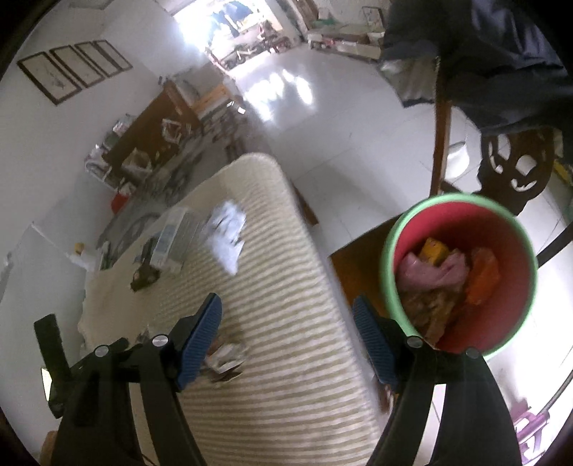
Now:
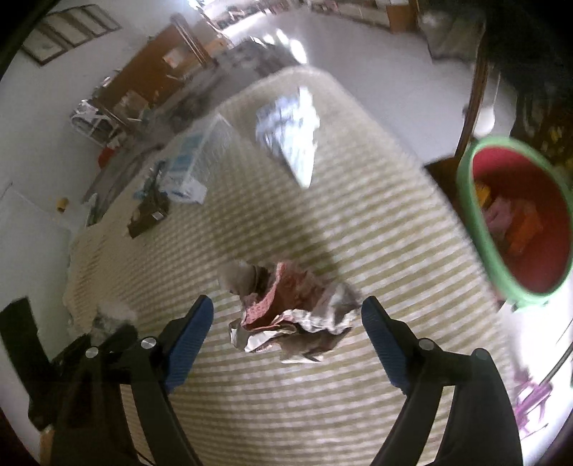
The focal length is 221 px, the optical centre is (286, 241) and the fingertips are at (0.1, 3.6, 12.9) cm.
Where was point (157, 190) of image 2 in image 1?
[149, 260]
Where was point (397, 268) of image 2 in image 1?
[278, 338]
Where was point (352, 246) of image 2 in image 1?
[253, 320]
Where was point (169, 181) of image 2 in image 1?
[155, 259]
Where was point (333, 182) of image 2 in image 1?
[250, 272]
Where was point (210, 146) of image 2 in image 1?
[182, 233]
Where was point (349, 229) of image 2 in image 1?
[253, 308]
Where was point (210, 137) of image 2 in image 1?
[181, 226]
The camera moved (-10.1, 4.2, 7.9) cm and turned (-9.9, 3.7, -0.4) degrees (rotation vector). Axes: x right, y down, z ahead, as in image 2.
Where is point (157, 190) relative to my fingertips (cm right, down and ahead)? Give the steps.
Match in image 1: (149, 260)
Lens distortion: too large to triangulate
Estimated depth ≈ 26.4 cm
Right of the camera ≈ -18.2 cm
Down from the camera ≈ -7.2 cm
From the fingertips = (right, down, depth) - fingertips = (-18.2, -7.2, 26.4) - (0.1, 3.6, 12.9) = (-18.3, -10.8, 13.5) cm
Between the fingers? no
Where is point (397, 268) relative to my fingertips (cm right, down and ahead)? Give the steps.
Match in image 1: (278, 338)
Lens distortion: too large to triangulate
Estimated depth ≈ 14.0 cm
Right of the camera ≈ 7.8 cm
Down from the camera ≈ 1.9 cm
From the fingertips = (right, down, depth) - fingertips = (7.8, 1.9, 14.0) - (0.1, 3.6, 12.9) = (7.7, -1.7, 1.1) cm
Between the fingers? no
